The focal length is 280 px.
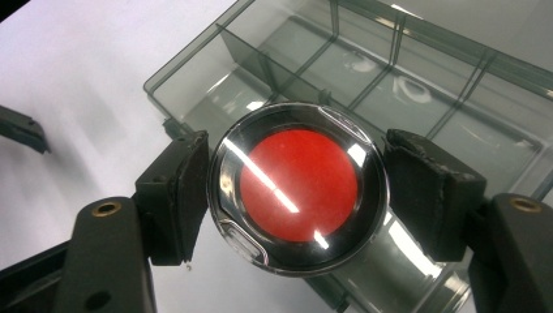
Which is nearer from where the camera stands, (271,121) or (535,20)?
(271,121)

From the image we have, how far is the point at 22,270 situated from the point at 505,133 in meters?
0.206

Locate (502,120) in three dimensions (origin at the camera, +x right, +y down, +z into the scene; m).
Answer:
(0.127, -0.020, 0.158)

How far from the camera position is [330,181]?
0.276ft

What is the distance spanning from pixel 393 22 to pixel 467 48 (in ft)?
0.143

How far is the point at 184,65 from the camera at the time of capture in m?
0.189

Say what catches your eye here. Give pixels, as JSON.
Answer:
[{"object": "smoky clear plastic box", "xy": [406, 85]}]

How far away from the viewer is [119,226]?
0.061 metres

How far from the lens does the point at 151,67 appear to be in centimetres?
25.0

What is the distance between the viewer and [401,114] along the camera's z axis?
17.4 cm

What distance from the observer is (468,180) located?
0.213 feet

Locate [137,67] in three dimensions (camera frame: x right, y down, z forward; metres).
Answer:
(-0.125, -0.080, 0.254)

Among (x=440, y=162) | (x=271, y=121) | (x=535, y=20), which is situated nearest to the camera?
(x=440, y=162)

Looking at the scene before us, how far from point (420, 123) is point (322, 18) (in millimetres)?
113

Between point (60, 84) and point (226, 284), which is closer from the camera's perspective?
point (226, 284)

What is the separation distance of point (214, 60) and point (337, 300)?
0.174 metres

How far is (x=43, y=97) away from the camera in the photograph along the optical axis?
270 mm

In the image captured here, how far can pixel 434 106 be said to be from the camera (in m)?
0.170
